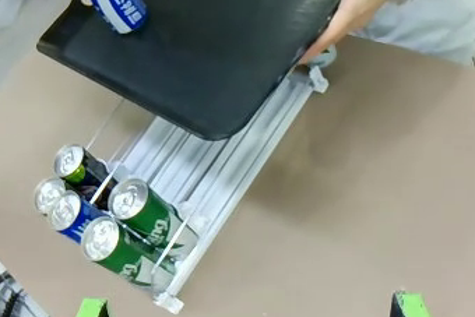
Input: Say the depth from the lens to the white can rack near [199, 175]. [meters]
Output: 0.704
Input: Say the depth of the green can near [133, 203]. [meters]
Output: 0.543
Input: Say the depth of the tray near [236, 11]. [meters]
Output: 0.572
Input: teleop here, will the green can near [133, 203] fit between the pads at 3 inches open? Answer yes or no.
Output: Yes
